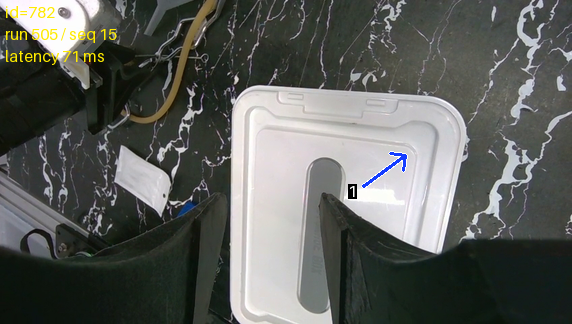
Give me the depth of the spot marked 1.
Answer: 246 millimeters.
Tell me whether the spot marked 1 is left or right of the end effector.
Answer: Right.
